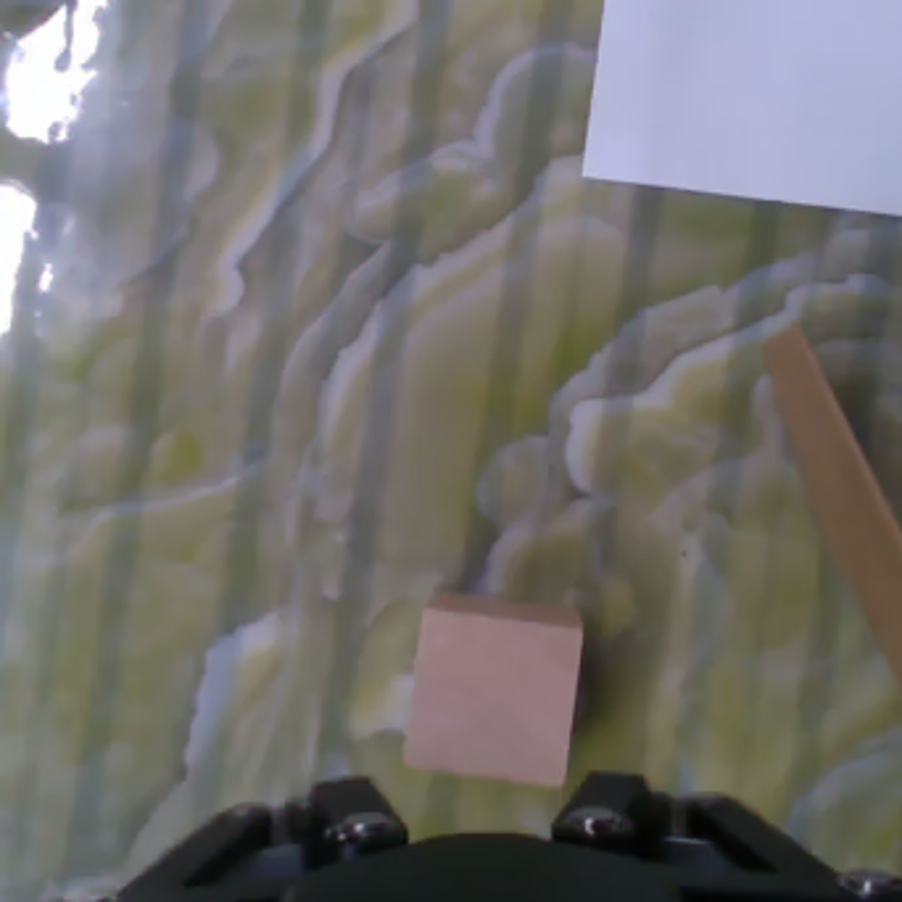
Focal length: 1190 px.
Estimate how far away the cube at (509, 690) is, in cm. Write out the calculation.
Real size ≈ 5.0 cm
Opposite edges: (412, 678), (577, 700)
Size in the image = √((577 − 412)² + (700 − 678)²) = 166 px
Distance = focal length × real size / size in the image = 1190 × 5.0 / 166 = 35.8 cm
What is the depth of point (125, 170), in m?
0.398
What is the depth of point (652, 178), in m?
0.396
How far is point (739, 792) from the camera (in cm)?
39.9
